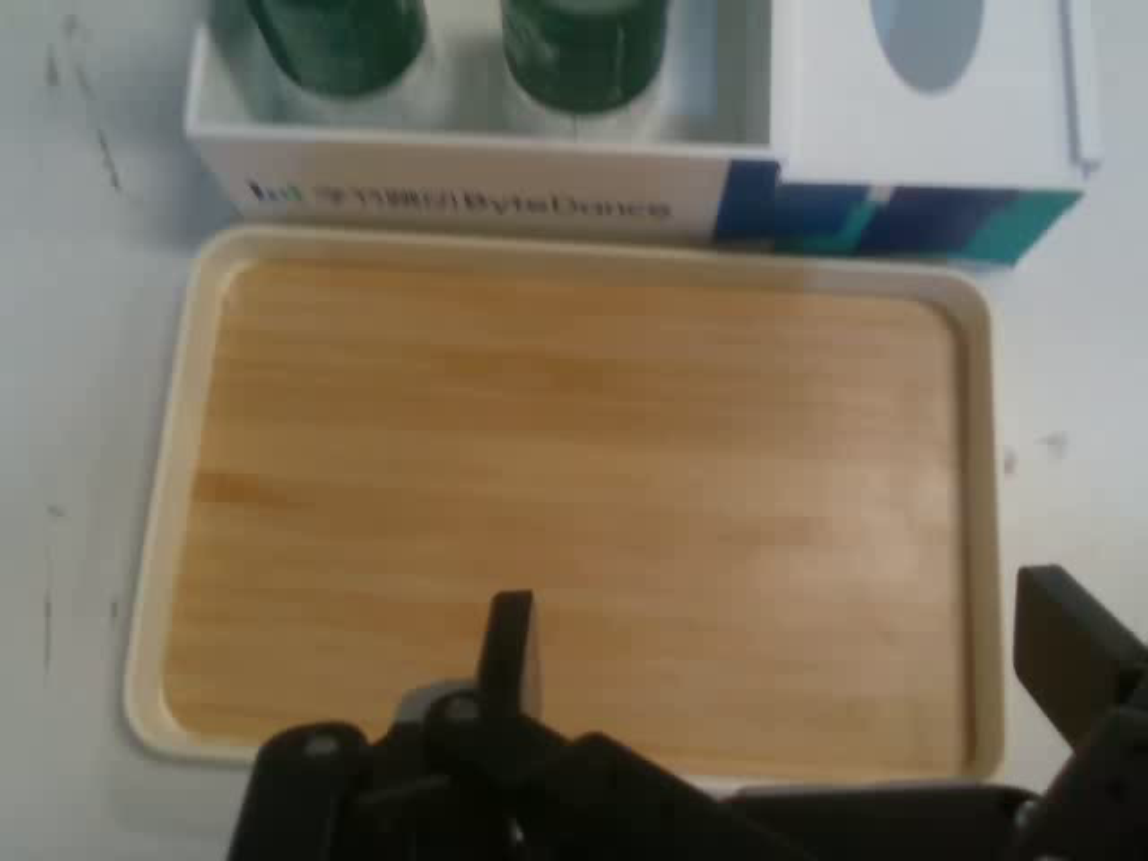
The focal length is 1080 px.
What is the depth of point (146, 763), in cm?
38.0
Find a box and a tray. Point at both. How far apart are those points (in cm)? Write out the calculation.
Box: at (467, 189), depth ≈ 37.8 cm
Tray: at (574, 510), depth ≈ 40.1 cm
Offset across the image ≈ 12.0 cm
Depth offset = 40.1 - 37.8 = 2.3 cm
Straight-line distance = √(offset across the image² + depth offset²) = √(12.0² + 2.3²) = 12.2 cm
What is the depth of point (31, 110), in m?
0.44
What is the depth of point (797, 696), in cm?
38.7
